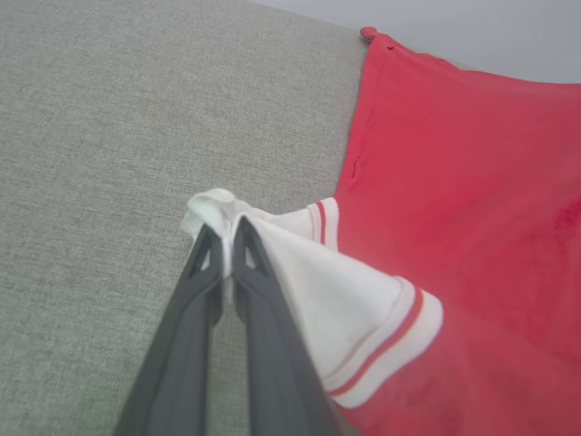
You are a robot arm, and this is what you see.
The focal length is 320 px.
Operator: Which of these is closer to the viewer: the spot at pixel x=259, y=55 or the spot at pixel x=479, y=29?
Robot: spot at pixel x=259, y=55
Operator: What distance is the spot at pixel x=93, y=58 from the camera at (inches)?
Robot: 8.0
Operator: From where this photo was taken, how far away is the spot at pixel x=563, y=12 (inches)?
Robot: 20.4
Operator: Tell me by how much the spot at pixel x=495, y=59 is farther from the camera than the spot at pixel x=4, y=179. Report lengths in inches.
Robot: 17.4
